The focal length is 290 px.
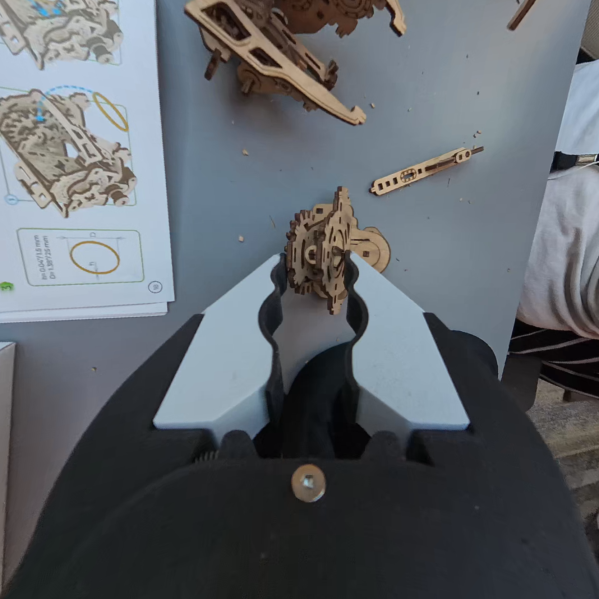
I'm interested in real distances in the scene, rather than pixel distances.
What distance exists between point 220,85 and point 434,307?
0.20 metres

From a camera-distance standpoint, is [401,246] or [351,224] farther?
[401,246]

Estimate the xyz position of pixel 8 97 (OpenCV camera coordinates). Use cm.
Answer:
(-11.1, -7.8, 11.4)

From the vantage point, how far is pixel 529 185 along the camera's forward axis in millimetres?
227

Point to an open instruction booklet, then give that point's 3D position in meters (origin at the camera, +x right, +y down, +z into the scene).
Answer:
(66, 123), at (-0.095, -0.073, 0.121)

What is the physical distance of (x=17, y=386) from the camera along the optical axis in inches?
5.83

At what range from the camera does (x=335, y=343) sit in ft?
0.66

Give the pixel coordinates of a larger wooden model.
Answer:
[282, 22]

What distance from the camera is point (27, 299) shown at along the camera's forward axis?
139 mm

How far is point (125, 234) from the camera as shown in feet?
0.46

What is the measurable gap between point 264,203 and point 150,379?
116mm

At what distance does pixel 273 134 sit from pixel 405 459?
6.36 inches

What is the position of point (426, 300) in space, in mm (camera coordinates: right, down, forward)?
(99, 0, 217)

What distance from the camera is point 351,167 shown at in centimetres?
17.5

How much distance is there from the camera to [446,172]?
19.8cm

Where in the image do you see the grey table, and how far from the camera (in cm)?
[439, 272], 21.6 cm

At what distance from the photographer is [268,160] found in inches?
6.27

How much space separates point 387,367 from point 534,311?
1.362 ft

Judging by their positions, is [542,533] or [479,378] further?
[479,378]

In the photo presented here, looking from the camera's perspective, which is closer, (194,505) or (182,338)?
(194,505)

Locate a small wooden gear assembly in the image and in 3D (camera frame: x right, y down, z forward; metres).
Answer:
[321,253], at (0.010, -0.021, 0.124)
